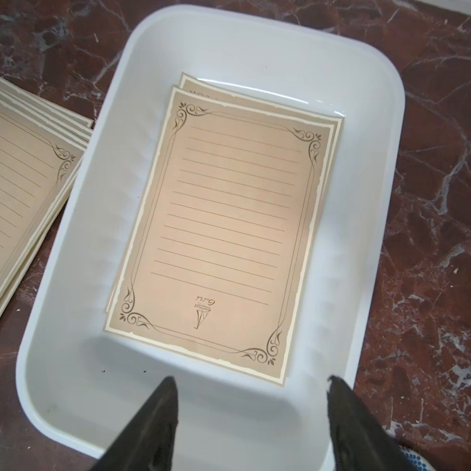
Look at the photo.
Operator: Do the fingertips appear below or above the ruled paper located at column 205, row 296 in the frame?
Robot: below
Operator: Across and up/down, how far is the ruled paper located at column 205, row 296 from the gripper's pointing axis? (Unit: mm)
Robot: 48mm to the left / 84mm down
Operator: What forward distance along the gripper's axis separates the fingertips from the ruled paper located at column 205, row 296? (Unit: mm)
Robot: 153mm
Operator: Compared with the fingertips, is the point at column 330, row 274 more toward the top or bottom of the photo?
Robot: top
